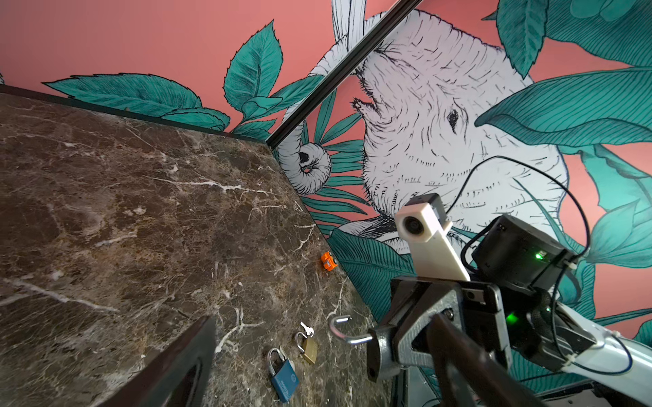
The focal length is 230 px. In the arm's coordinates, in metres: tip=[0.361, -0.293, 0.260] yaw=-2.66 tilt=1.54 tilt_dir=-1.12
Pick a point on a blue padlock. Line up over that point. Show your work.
Blue padlock: pixel (284, 379)
Spot straight below the gripper: below the picture
Error right in the picture: about 0.172 m
Error up in the picture: about 0.109 m
Picture right, in the arm's axes = (cos(yaw), sin(yaw)) = (cos(-2.66), sin(-2.66)) = (-0.886, -0.463)
Picture up, in the arm's axes = (-sin(yaw), cos(yaw)) = (0.463, -0.886)
Move = error right * picture right + error up * picture up = 0.172 * (-0.886, -0.463) + 0.109 * (0.463, -0.886) = (-0.102, -0.176) m
Goal = tip + move = (0.361, -0.293) + (-0.102, -0.176) = (0.259, -0.469) m
Length of the move = sqrt((-0.102)^2 + (-0.176)^2) = 0.203 m
Already lined up (within 0.02 m)? 0.203 >= 0.02, so no
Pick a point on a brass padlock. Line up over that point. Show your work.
Brass padlock: pixel (309, 349)
Spot straight below the gripper: below the picture
Error right in the picture: about 0.225 m
Error up in the picture: about 0.170 m
Picture right, in the arm's axes = (cos(yaw), sin(yaw)) = (cos(-2.66), sin(-2.66)) = (-0.886, -0.463)
Picture up, in the arm's axes = (-sin(yaw), cos(yaw)) = (0.463, -0.886)
Move = error right * picture right + error up * picture up = 0.225 * (-0.886, -0.463) + 0.170 * (0.463, -0.886) = (-0.121, -0.255) m
Goal = tip + move = (0.361, -0.293) + (-0.121, -0.255) = (0.240, -0.548) m
Length of the move = sqrt((-0.121)^2 + (-0.255)^2) = 0.282 m
Already lined up (within 0.02 m)? 0.282 >= 0.02, so no
